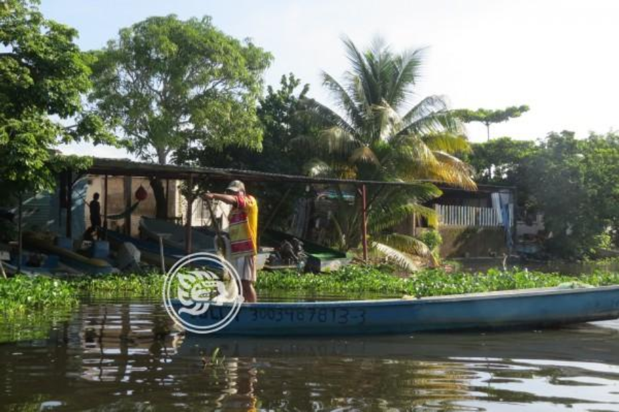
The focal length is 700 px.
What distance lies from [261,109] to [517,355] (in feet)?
58.3

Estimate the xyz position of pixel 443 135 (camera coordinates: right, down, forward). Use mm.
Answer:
(4255, -2234, 22359)

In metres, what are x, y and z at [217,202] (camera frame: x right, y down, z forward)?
(-1.44, -0.05, 11.06)

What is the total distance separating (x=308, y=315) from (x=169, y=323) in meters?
2.30

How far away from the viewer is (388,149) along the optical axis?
21859 millimetres

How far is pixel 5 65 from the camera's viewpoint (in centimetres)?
1249

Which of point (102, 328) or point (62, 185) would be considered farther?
point (62, 185)

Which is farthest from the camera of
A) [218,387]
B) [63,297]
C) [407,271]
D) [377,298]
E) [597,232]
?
[597,232]

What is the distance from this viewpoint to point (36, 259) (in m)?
15.0

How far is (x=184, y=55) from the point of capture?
21266mm

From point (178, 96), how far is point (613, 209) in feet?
62.9

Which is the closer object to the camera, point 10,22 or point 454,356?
point 454,356

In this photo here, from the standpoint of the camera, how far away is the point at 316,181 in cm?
1772

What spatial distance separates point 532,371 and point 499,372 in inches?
14.1

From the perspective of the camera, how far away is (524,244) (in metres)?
31.5

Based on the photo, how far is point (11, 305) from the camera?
429 inches

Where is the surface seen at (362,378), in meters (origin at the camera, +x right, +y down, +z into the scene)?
(0.52, 1.69, 6.88)

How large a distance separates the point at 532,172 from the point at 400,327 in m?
23.7

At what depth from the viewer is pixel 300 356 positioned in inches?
316

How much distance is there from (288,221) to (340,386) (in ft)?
63.0

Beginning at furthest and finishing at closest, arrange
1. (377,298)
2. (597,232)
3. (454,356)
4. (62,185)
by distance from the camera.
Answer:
(597,232) > (62,185) > (377,298) > (454,356)

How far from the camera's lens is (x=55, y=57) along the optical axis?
13.1 metres
